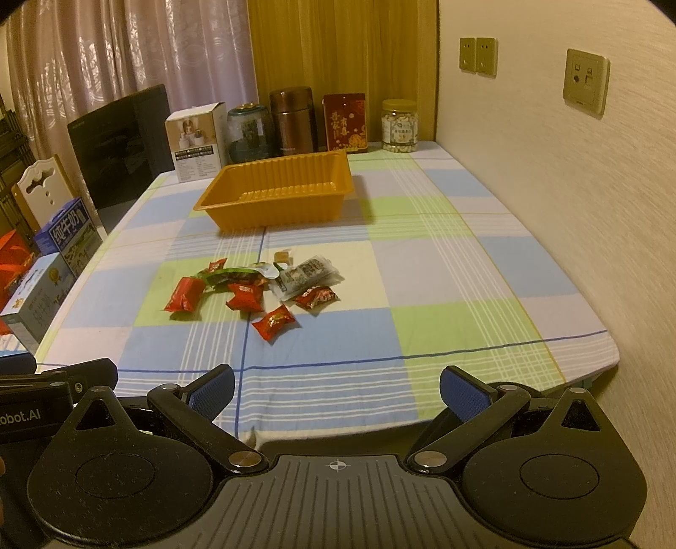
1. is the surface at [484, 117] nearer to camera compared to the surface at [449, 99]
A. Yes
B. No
A
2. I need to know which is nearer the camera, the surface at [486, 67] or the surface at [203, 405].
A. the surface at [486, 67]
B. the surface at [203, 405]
B
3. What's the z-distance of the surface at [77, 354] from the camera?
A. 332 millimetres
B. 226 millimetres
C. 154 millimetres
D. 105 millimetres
A
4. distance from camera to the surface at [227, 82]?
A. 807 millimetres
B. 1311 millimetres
B
